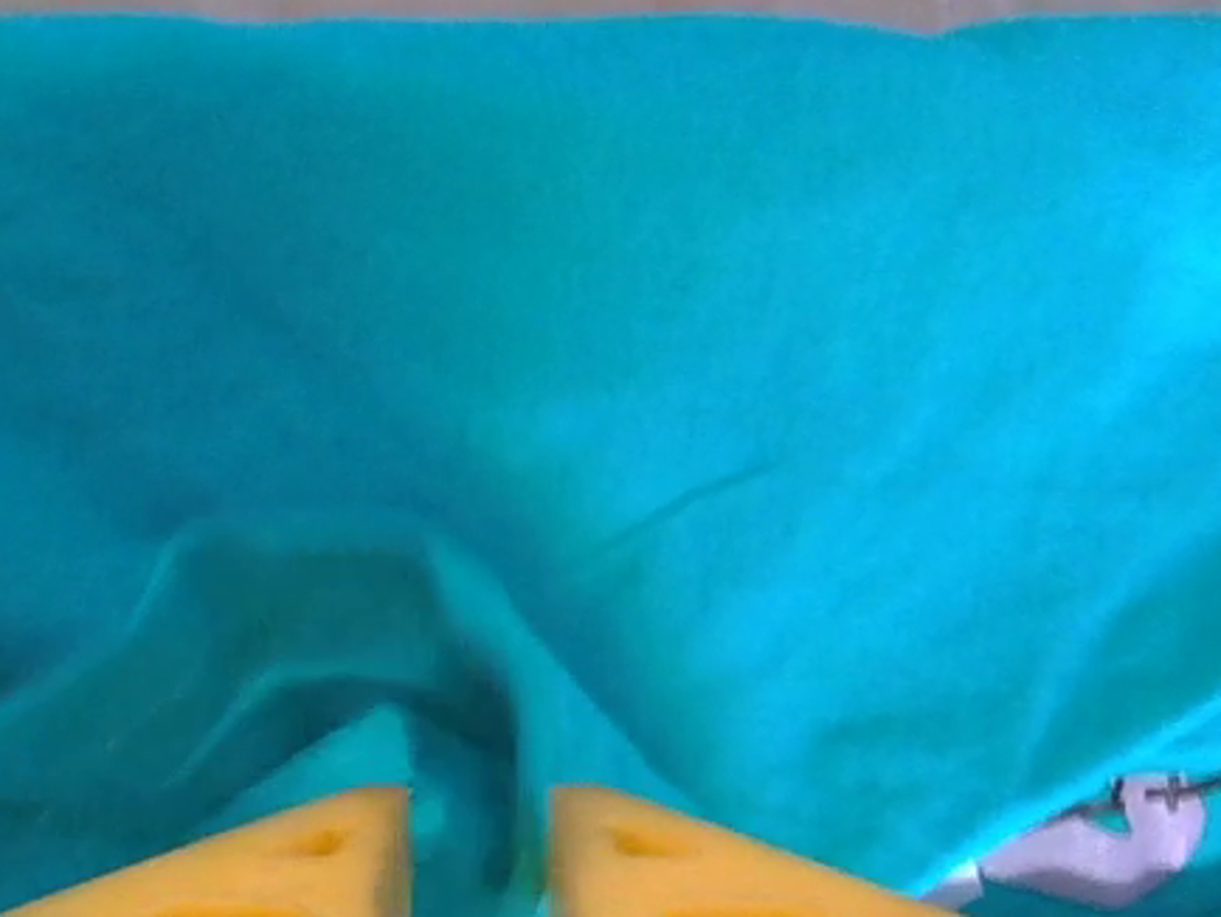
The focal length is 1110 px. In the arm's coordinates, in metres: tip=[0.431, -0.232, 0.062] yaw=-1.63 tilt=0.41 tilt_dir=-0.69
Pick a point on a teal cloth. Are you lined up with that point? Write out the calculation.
Teal cloth: pixel (122, 440)
Spot straight below the gripper: (406, 633)
Gap right in the picture ≈ -0.030 m
Gap up in the picture ≈ 0.022 m
Picture right, in the arm's axes = (cos(yaw), sin(yaw)) = (cos(-1.63), sin(-1.63)) = (-0.059, -0.998)
Picture up, in the arm's axes = (-sin(yaw), cos(yaw)) = (0.998, -0.059)
Move = gap right × picture right + gap up × picture up = -0.030 × (-0.059, -0.998) + 0.022 × (0.998, -0.059) = (0.024, 0.029) m
New position = tip + move = (0.431, -0.232) + (0.024, 0.029) = (0.455, -0.203) m
Distance to move = √(0.024² + 0.029²) = 0.038 m
Lined up (within 0.02 m)? 0.038 ≥ 0.02, so no
